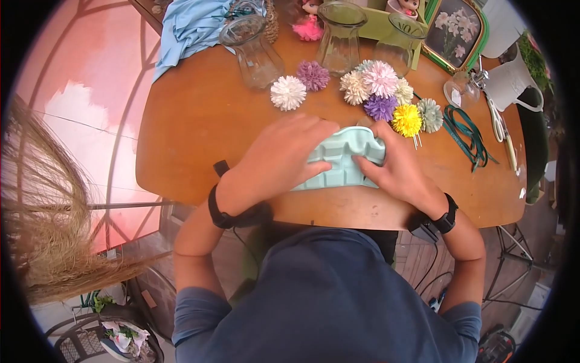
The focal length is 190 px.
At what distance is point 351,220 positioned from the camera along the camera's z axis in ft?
1.02

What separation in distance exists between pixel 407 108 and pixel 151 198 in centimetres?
159.2

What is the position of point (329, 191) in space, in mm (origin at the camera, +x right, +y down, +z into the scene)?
(73, 14, 310)

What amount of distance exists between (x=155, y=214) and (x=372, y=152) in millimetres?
1599

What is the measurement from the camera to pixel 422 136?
0.29 m

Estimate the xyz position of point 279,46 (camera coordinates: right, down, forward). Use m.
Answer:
(-0.015, -0.315, 0.348)

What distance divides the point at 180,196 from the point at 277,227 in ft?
0.94

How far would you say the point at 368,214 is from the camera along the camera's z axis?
0.30 m

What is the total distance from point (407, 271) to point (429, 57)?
3.988 feet

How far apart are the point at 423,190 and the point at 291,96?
25.9 centimetres

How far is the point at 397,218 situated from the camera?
0.30m

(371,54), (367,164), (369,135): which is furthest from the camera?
(371,54)

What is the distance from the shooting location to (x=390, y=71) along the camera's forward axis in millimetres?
231

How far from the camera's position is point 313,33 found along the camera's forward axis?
30.4 cm

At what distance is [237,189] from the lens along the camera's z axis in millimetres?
225

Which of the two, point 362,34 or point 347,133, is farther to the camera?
point 362,34

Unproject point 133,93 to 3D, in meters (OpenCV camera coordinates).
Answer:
(-0.834, -0.486, 0.665)

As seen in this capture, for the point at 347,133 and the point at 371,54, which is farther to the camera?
the point at 371,54

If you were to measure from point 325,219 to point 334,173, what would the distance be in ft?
0.28

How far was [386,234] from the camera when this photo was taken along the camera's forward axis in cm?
49.6

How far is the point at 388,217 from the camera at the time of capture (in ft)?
0.98

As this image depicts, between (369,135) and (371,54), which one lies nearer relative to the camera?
(369,135)

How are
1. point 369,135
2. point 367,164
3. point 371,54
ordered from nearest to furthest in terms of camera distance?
point 369,135, point 367,164, point 371,54
